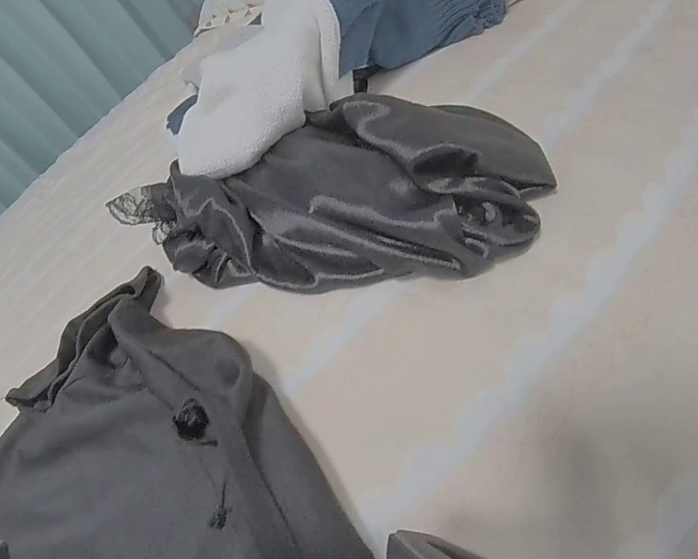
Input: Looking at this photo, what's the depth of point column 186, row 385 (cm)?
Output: 19
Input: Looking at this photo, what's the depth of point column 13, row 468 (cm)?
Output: 20
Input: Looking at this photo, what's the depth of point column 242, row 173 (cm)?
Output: 27
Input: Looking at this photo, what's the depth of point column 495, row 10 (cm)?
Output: 37
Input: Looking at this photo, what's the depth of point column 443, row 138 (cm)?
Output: 20
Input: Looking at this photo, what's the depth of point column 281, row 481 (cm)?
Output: 15
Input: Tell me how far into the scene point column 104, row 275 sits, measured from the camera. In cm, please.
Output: 34
